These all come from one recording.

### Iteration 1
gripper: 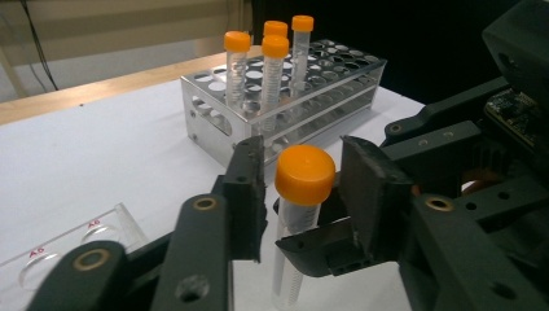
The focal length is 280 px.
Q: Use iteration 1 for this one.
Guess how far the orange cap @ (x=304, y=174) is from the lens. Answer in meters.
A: The depth is 0.097 m.

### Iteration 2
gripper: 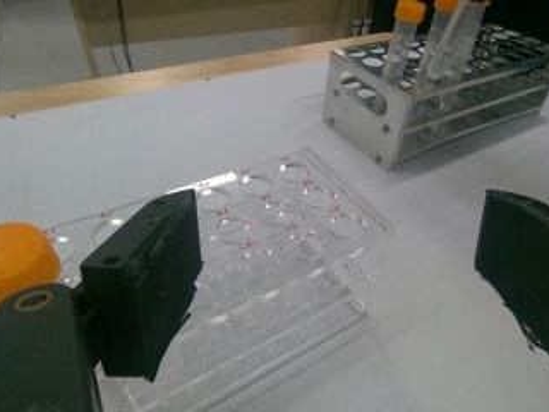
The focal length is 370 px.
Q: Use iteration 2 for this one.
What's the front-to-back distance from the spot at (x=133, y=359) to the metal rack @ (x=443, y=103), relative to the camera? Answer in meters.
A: The metal rack @ (x=443, y=103) is farther by 0.238 m.
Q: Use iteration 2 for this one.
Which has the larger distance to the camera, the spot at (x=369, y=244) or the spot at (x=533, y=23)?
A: It would be the spot at (x=533, y=23).
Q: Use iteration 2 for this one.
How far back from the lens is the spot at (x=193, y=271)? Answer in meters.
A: Close to 0.093 m.
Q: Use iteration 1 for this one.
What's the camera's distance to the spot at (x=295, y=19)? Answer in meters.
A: Around 0.274 m.
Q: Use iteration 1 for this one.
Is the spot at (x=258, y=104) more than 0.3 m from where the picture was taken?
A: no
